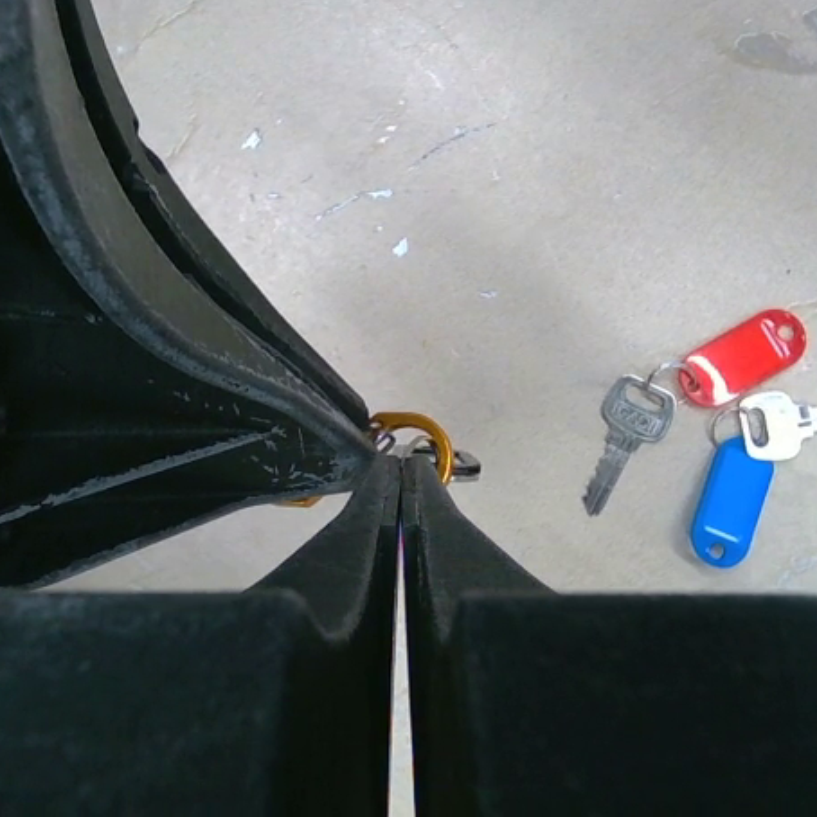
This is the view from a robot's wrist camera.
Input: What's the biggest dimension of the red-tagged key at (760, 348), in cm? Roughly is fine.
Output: 5
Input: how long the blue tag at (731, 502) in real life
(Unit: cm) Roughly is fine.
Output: 4
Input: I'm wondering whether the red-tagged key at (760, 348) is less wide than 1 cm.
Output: no
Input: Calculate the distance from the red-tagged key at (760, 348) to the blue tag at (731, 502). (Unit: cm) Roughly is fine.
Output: 6
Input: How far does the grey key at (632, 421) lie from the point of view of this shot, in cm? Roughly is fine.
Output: 26
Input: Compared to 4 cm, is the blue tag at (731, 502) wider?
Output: no
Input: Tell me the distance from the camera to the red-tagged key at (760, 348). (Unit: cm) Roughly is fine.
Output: 25
